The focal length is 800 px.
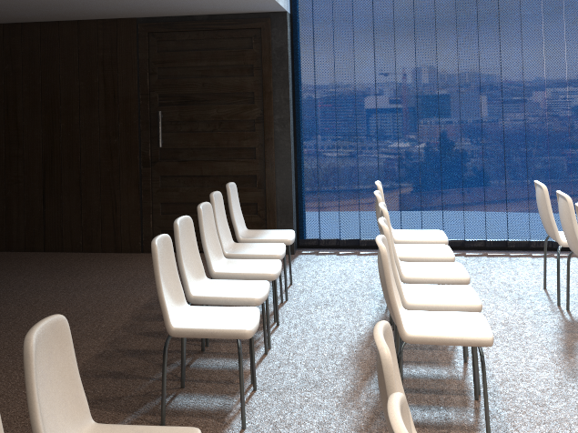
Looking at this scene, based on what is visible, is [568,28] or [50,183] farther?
[50,183]

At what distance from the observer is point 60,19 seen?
314 inches

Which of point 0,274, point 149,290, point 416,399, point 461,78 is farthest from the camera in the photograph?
point 461,78

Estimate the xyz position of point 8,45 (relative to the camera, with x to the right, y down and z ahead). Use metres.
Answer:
(-3.01, -1.80, 8.22)

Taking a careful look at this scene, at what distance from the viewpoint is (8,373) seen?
4.99 meters

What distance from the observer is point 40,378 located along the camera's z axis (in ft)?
9.25

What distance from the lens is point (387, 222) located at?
208 inches

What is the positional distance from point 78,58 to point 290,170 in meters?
2.53

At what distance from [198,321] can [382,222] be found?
1197mm

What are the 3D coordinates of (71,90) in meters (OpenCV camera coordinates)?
(-2.30, -1.30, 8.23)

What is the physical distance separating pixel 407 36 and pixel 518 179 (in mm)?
1772

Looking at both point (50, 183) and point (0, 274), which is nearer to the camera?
point (0, 274)

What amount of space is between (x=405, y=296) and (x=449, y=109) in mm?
3696

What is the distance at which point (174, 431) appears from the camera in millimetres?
3034

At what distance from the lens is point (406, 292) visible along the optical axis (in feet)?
16.3

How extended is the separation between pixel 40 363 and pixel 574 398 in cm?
301

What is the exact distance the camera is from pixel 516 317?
20.1 feet

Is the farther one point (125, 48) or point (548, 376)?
point (125, 48)

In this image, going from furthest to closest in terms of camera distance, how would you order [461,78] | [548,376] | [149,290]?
[461,78] → [149,290] → [548,376]

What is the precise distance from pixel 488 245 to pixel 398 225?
2.90 feet

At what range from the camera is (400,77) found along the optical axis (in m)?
8.11

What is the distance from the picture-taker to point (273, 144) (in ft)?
26.6

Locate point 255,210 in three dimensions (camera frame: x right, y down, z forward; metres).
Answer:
(-0.34, -0.06, 8.30)
